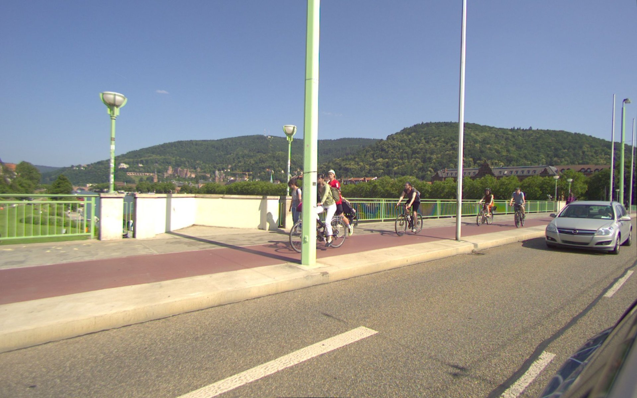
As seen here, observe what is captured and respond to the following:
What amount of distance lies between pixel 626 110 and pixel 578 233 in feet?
105

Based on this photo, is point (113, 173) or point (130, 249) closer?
point (130, 249)

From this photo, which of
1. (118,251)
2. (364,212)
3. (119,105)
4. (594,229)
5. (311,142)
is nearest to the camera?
(311,142)

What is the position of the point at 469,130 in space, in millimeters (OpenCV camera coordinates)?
(4897, -1945, 10357)

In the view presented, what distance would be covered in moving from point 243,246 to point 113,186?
3623 millimetres

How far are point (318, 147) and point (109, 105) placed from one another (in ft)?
18.2

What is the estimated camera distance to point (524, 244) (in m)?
10.7

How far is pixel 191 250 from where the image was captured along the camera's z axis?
23.2 ft

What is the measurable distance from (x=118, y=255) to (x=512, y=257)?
898cm

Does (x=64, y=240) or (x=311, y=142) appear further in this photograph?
(x=64, y=240)

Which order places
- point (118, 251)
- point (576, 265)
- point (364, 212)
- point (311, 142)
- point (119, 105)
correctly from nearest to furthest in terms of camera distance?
point (311, 142)
point (118, 251)
point (576, 265)
point (119, 105)
point (364, 212)

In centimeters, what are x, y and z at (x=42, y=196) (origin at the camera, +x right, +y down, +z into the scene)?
(-603, 3, 732)

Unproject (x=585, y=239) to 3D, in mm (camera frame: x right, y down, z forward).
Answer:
(7689, 1220, 9330)

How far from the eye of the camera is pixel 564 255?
864 cm

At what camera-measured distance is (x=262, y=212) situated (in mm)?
11003

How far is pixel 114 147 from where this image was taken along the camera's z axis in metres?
8.13

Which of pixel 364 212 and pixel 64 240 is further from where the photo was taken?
pixel 364 212

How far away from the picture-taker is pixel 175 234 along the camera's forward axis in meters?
9.17

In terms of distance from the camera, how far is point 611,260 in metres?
8.11

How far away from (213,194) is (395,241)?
20.1 feet

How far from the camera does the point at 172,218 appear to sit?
32.3 ft

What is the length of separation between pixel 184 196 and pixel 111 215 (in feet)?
9.02

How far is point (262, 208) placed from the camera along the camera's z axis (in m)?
11.0
